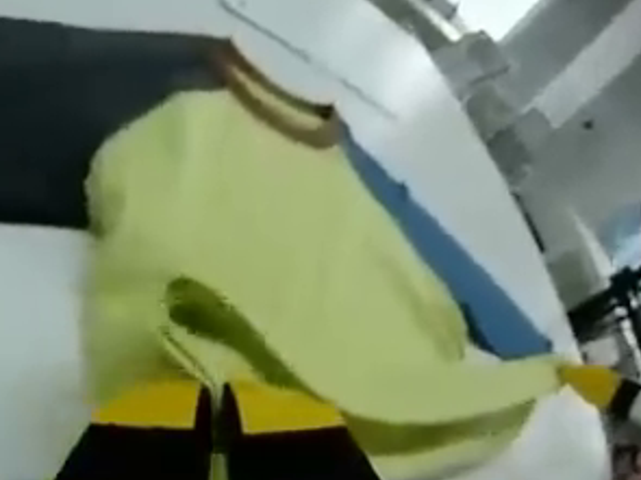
Question: What's the distance from my viewpoint to the surface at (72, 224)? Round it.
Answer: The depth is 17 centimeters.

Question: Looking at this photo, would you say the surface at (11, 405) is nearer to the camera than the surface at (363, 335)? Return a boolean.
Answer: True

Question: Measure how far the surface at (363, 335) and the surface at (72, 224) are from each other. Round it.
Answer: approx 18 centimeters

Question: The surface at (440, 292) vs the surface at (463, 77), which is nearer the lens?
Answer: The surface at (440, 292) is in front.

